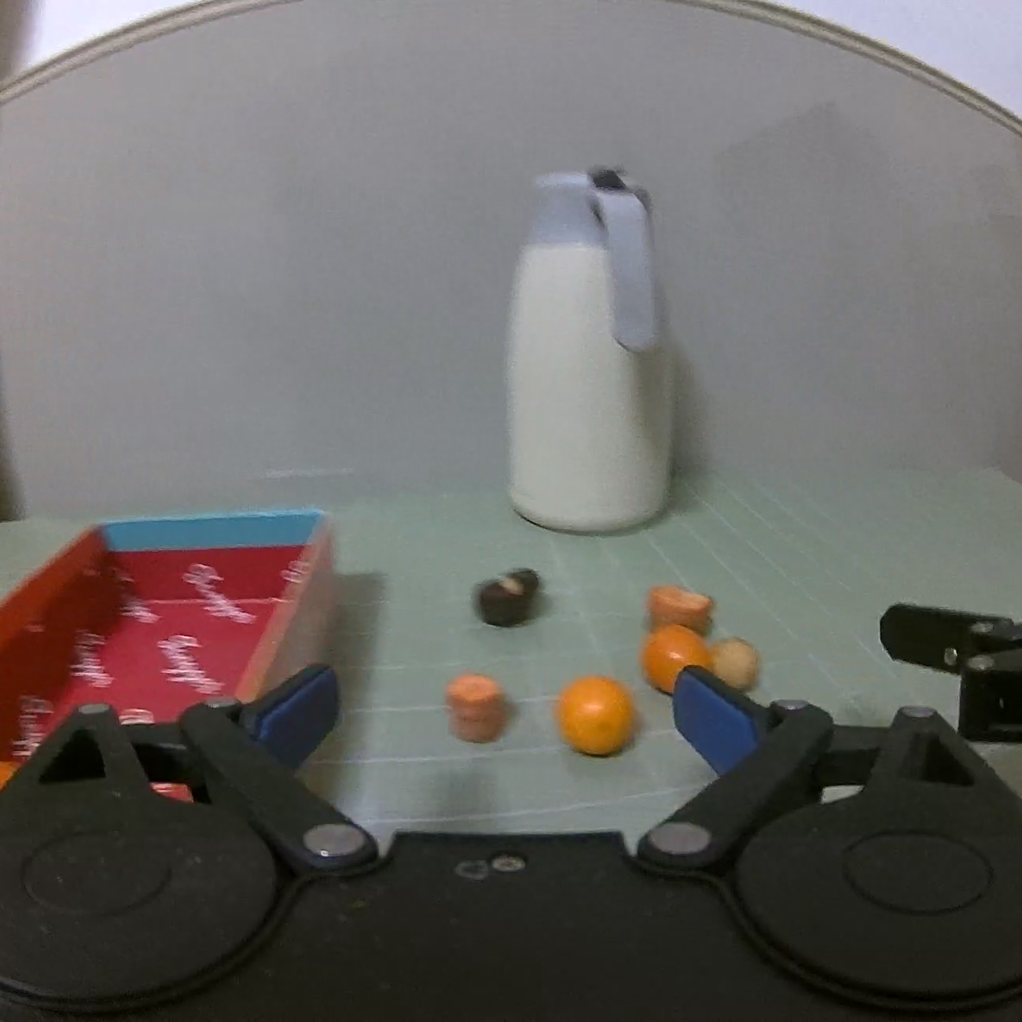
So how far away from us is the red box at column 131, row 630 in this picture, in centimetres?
About 30.2cm
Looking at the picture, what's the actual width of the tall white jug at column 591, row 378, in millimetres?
About 123mm
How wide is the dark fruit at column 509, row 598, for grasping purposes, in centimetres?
About 3.7cm
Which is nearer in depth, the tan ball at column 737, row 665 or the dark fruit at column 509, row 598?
The tan ball
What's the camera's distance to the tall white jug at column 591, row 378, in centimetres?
About 38.9cm
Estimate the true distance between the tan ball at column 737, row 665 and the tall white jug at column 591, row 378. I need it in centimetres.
About 22.2cm
